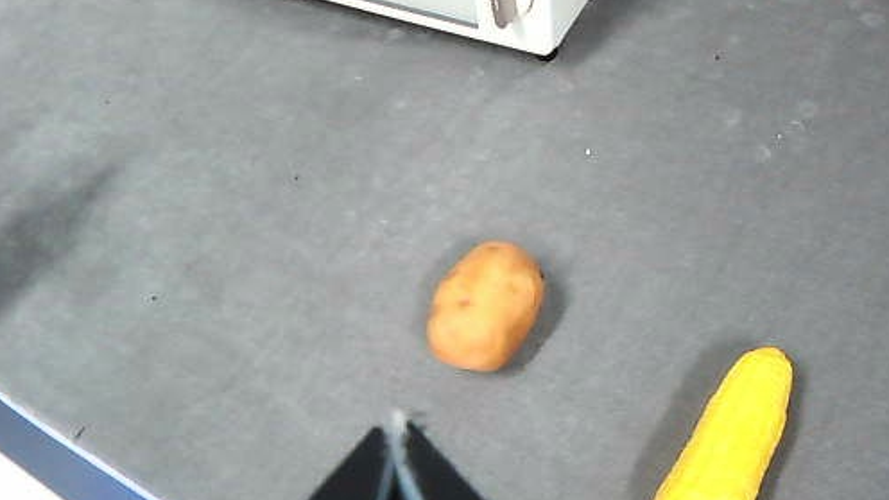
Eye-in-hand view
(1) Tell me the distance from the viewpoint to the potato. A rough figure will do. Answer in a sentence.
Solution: Seen from the camera, the potato lies at a depth of 482 mm.
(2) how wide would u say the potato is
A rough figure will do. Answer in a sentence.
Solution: Side to side, the width of the potato is about 61 mm.
